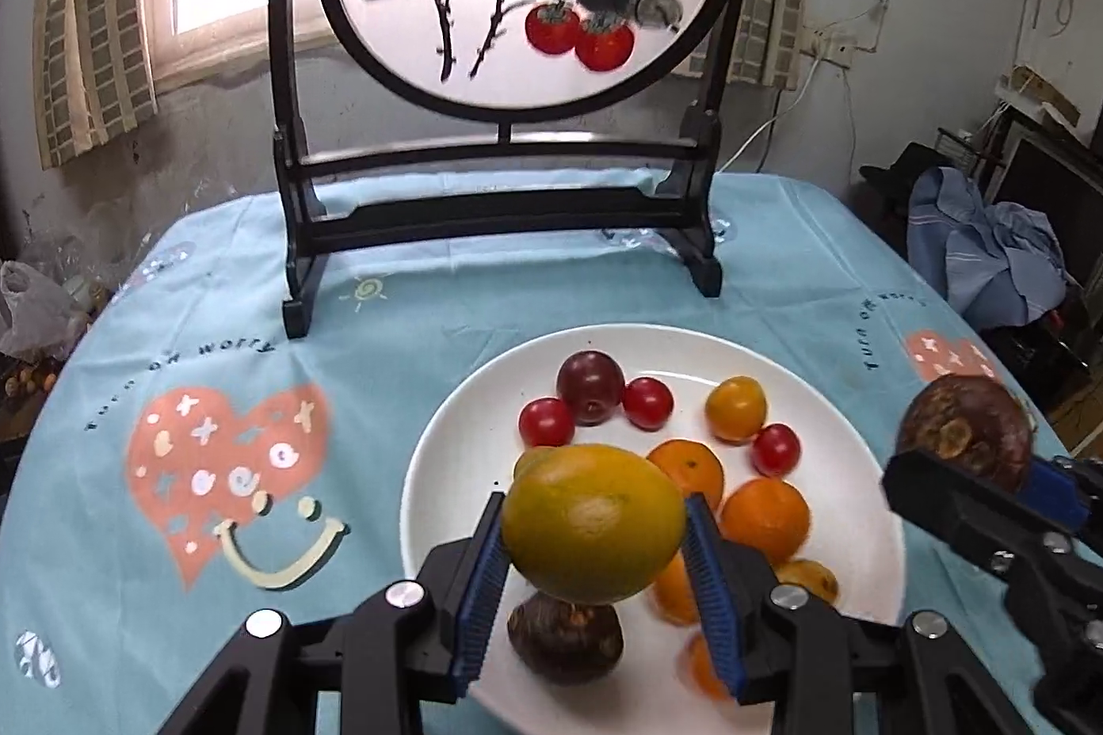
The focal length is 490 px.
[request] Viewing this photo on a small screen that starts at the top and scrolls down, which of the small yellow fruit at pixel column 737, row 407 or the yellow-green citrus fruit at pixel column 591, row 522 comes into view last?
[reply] The yellow-green citrus fruit
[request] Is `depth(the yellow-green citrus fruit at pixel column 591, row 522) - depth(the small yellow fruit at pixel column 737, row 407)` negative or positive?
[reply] Negative
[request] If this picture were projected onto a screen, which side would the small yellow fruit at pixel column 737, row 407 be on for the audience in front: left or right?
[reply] Right
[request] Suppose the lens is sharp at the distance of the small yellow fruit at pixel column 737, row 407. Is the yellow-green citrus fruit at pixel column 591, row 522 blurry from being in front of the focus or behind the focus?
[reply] In front of the focus
